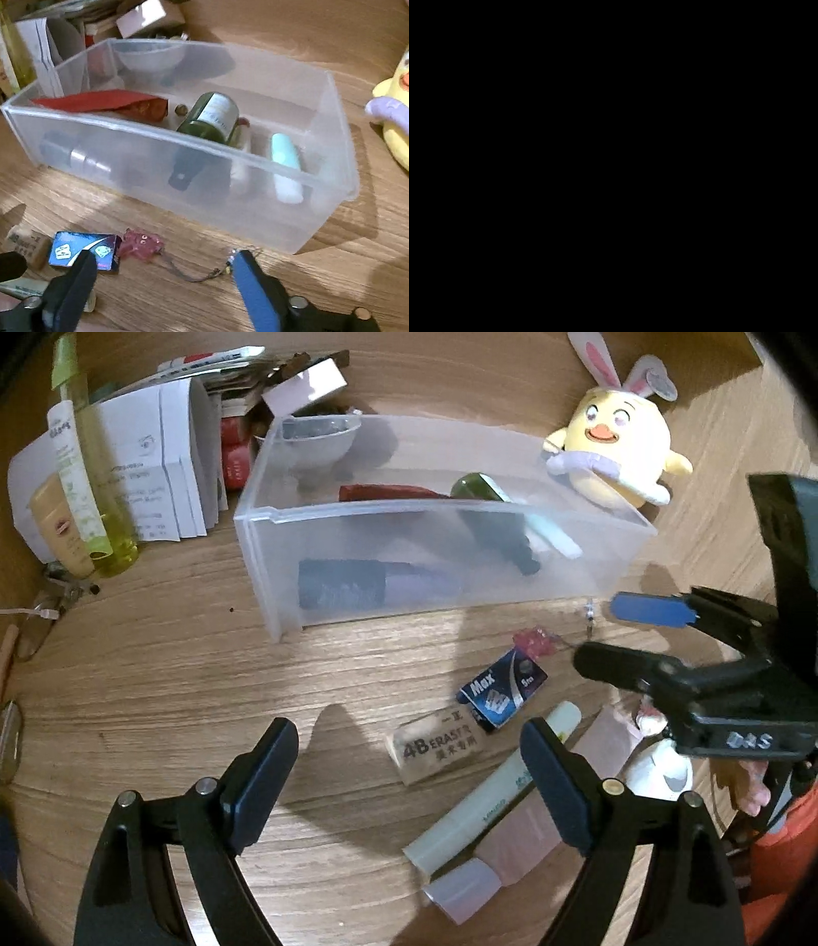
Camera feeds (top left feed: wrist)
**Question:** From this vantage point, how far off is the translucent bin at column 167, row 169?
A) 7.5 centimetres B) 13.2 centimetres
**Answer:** B

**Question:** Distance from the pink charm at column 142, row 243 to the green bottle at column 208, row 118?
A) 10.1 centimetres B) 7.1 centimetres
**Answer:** A

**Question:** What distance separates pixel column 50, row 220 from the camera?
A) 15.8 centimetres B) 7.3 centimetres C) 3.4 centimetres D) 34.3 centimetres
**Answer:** A

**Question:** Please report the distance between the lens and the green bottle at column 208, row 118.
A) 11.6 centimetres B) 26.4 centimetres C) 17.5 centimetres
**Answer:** C

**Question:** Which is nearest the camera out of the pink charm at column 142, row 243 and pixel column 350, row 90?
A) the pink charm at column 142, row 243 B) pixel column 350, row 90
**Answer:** A

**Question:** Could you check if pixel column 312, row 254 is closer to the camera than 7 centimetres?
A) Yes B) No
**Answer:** B

